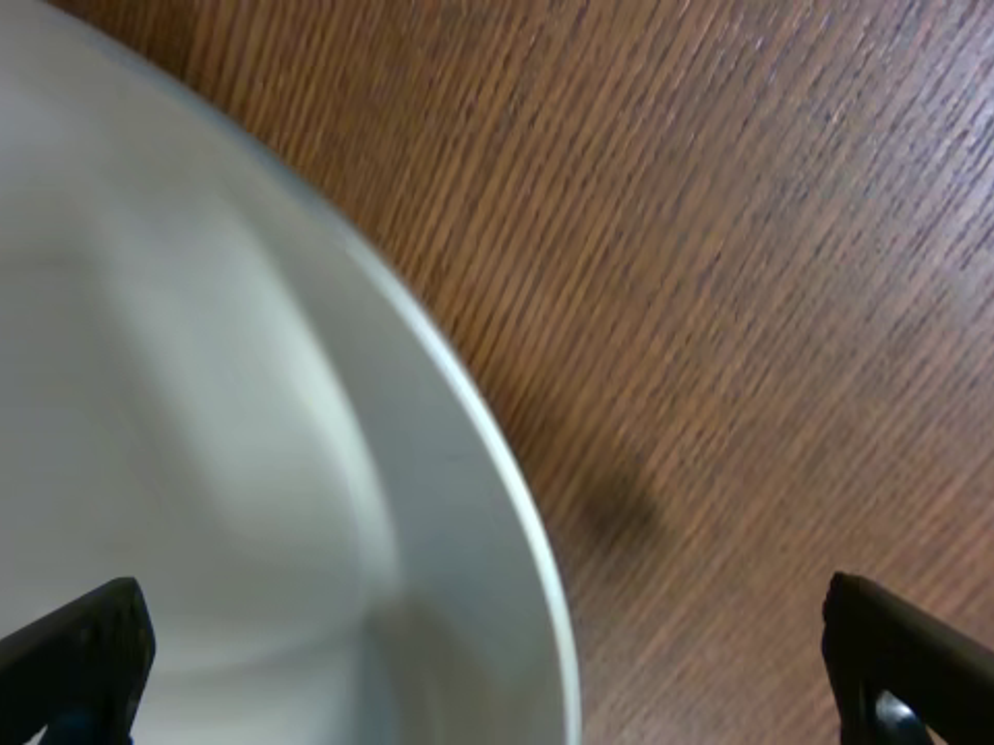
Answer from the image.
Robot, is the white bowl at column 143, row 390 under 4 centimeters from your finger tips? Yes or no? no
